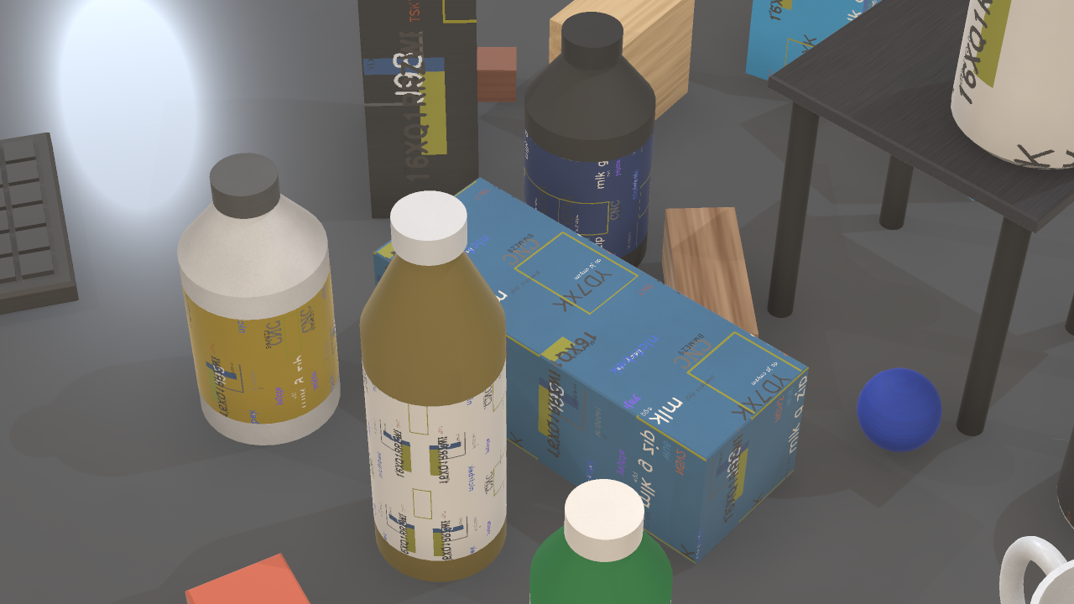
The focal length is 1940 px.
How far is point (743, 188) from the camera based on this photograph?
106.9 cm

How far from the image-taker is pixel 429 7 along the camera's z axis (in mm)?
955

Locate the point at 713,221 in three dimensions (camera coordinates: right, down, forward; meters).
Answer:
(0.090, -0.041, 0.993)

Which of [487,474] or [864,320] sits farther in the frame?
[864,320]

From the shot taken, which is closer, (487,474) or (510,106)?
(487,474)

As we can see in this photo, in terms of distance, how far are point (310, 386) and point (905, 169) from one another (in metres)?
0.34

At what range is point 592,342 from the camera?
87.8cm

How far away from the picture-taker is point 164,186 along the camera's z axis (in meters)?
1.07

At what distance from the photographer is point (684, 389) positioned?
857mm

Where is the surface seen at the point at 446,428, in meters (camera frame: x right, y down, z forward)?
(-0.037, 0.052, 0.800)

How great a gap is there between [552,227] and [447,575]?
179 millimetres

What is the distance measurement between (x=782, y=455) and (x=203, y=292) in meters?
0.27

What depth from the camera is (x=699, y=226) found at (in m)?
0.99

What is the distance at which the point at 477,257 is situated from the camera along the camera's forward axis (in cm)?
91.9

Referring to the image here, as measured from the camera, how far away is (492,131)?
3.622 feet

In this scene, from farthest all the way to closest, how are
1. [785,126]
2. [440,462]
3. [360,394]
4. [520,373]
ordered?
[785,126] → [360,394] → [520,373] → [440,462]

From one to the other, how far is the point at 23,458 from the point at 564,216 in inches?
11.37

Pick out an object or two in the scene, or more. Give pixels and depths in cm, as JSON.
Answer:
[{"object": "bottle", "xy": [591, 138], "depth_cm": 94.5}, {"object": "ball", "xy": [899, 409], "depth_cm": 90.1}]
